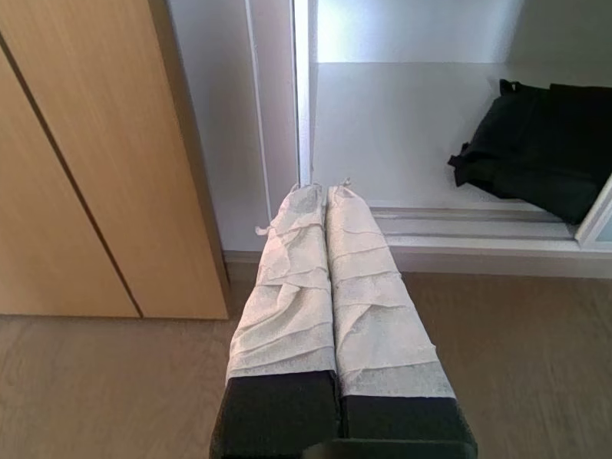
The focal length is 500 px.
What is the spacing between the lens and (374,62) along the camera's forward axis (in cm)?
125.7

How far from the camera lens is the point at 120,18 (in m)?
0.444

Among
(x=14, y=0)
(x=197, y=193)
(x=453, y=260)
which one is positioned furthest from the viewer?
(x=453, y=260)

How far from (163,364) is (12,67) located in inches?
20.76

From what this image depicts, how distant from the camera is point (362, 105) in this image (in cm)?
114.7

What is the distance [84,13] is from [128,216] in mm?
286

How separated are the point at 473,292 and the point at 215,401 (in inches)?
19.38

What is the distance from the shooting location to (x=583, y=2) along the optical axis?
113.9 cm

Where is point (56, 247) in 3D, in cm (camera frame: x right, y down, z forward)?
(-36.7, 2.6, 71.0)

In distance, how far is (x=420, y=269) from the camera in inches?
37.35

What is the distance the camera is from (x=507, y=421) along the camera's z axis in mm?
775

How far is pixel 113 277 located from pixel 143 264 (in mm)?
71

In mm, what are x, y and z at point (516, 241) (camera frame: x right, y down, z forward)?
(371, 21, 910)

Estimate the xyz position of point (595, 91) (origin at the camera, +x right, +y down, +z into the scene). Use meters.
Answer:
(0.579, -0.277, 1.036)

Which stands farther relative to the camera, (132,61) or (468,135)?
(468,135)

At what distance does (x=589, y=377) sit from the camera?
2.695 feet

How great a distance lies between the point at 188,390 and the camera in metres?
0.800

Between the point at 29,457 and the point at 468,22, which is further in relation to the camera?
the point at 468,22

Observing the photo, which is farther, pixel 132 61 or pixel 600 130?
pixel 600 130

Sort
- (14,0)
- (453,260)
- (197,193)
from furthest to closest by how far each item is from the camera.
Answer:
1. (453,260)
2. (197,193)
3. (14,0)

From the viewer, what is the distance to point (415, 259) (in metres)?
0.930

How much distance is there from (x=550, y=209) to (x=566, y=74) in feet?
1.618

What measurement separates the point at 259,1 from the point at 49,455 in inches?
28.12
